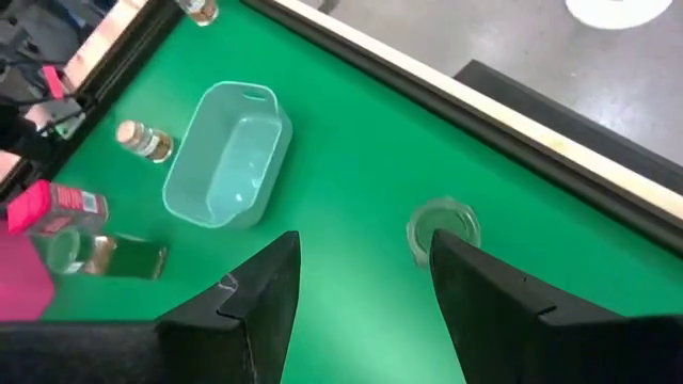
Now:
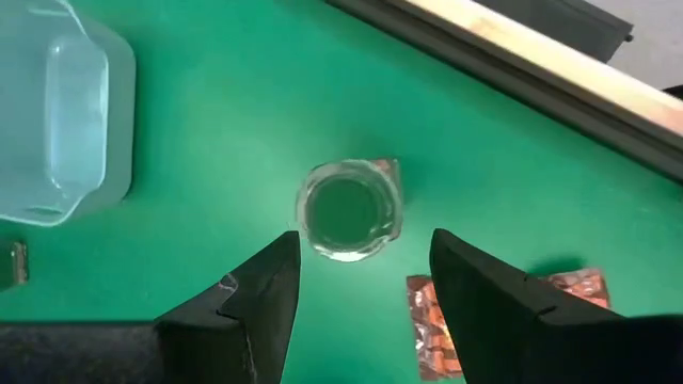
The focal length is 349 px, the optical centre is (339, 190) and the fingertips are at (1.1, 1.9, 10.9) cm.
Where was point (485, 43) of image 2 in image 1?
[553, 153]
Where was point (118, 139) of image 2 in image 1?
[269, 181]
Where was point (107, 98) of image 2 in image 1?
[273, 152]
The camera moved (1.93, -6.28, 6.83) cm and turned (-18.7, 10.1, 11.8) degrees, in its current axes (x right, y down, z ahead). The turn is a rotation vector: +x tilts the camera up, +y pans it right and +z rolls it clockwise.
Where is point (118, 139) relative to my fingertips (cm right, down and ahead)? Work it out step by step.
Same point in image 1: (269, 181)
Lens distortion: small
Without the rotation = (269, 181) rotated by (18.7, -10.1, -11.8) degrees = (182, 82)
Parallax in x = 182 - 118 = 64 px
Pixels from centre = 182 - 339 = -157 px
Depth = (focal length × move right - pixels from centre × move ahead) / parallax = (349 × 1.93 - (-157) × 6.83) / 64 = (673.57 - (-1072.31)) / 64 = 1745.88 / 64 = 27.3 cm
Right of the camera ≈ -17.5 cm
Down from the camera ≈ -4.0 cm
From the fingertips = (right, down, depth) - fingertips = (-17.5, -4.0, 27.3) - (1.1, 1.9, 10.9) = (-18.6, -5.9, 16.4) cm
Between the fingers? no
